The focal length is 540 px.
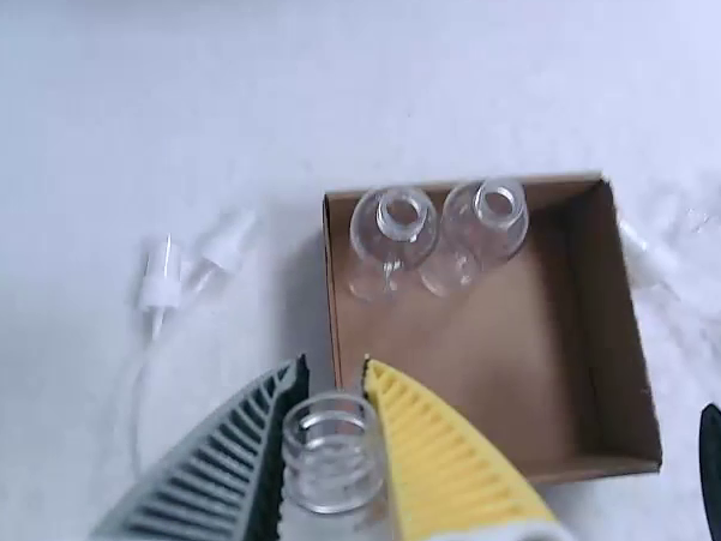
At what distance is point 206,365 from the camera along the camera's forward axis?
307mm

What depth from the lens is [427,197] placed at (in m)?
0.26

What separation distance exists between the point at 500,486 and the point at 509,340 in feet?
0.80

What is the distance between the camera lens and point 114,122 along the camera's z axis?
33.6 cm

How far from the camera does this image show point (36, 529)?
0.915 feet

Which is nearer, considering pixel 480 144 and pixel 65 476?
pixel 65 476

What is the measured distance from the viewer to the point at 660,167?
365 mm

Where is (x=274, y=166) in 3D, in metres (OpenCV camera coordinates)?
(-0.054, -0.065, 0.339)

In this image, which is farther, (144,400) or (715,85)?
(715,85)

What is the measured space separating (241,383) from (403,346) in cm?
9.5

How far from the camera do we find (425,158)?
1.152 ft

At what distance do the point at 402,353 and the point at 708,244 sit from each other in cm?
21.2

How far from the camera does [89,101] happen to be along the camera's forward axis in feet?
1.11

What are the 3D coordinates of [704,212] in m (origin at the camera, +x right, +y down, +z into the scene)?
(0.224, -0.038, 0.356)

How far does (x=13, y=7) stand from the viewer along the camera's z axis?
0.34 m

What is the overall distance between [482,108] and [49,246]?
284 mm

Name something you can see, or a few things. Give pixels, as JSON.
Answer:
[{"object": "clear bottle", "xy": [331, 455]}]
